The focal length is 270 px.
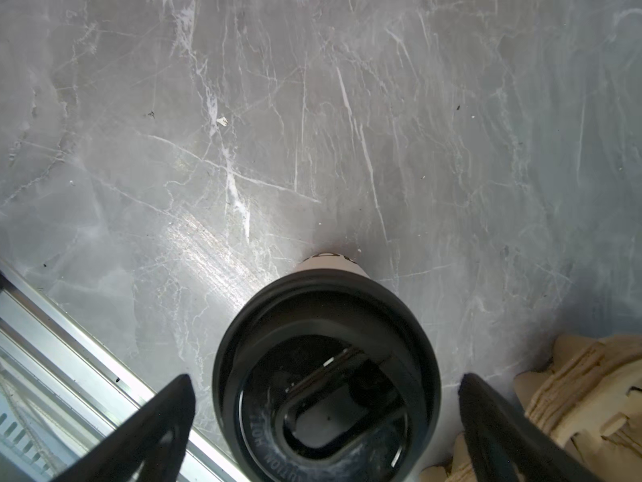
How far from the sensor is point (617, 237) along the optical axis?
0.200 meters

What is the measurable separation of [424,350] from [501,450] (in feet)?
0.111

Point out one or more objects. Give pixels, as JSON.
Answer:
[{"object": "round black lid", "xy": [324, 375]}]

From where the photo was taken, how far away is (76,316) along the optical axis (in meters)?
0.226

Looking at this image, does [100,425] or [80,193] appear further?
[100,425]

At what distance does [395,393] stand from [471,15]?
0.750ft

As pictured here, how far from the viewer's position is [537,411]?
17.1 cm

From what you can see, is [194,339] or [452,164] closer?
[452,164]

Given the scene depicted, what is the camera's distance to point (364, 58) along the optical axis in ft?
0.621

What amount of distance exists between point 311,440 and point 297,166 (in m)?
0.159

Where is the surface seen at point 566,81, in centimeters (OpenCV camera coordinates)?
(17.5, -10.6, 18.6)

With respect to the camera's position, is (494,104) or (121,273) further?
(121,273)

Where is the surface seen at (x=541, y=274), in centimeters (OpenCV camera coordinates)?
(17.1, 2.4, 20.6)

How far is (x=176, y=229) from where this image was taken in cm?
21.3

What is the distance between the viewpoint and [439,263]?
20.8 centimetres

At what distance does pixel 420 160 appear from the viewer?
19.8 centimetres

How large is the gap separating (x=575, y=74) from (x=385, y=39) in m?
0.138

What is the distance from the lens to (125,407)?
239mm
